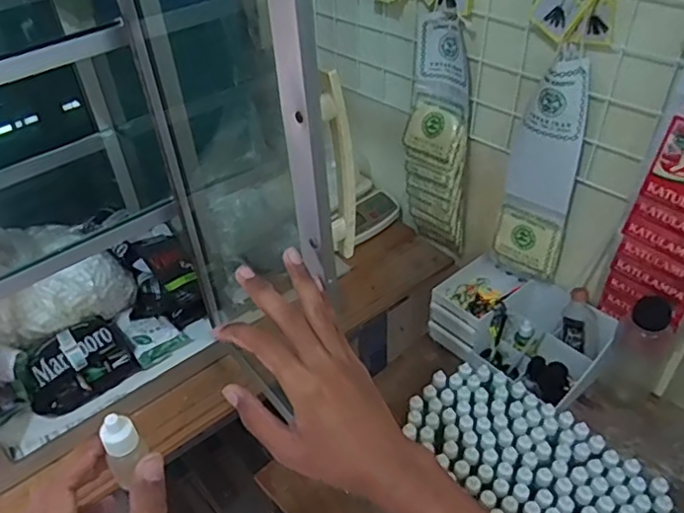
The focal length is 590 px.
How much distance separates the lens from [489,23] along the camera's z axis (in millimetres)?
766

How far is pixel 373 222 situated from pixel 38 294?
0.541 m

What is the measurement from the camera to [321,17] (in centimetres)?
96.8

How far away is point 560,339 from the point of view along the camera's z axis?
34.16 inches

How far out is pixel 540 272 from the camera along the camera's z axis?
0.876m

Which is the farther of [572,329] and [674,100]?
[572,329]

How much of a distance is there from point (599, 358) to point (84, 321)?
68.1 centimetres

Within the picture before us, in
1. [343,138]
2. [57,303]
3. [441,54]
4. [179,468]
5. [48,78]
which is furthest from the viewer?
[179,468]

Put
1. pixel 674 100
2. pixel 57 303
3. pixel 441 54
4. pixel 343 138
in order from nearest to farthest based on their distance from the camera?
pixel 343 138 < pixel 674 100 < pixel 57 303 < pixel 441 54

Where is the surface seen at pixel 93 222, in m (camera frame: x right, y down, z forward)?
(-0.357, -0.049, 0.830)

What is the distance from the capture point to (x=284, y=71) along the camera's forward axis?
0.350 metres

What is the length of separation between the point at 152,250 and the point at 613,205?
23.17 inches

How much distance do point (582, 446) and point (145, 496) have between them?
0.607 metres

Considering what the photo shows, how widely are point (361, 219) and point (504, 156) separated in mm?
278

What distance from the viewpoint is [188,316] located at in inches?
32.18

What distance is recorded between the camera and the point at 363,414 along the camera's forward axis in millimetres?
388

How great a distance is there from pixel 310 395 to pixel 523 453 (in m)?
0.475

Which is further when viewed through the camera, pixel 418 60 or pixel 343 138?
pixel 418 60

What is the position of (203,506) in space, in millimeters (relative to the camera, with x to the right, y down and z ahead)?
(-264, 477, 1112)

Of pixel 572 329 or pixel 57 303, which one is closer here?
pixel 57 303

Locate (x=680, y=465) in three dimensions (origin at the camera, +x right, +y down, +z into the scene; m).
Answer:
(0.429, 0.265, 0.774)

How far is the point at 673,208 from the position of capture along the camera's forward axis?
2.214 feet

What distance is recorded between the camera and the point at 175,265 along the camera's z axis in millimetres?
795
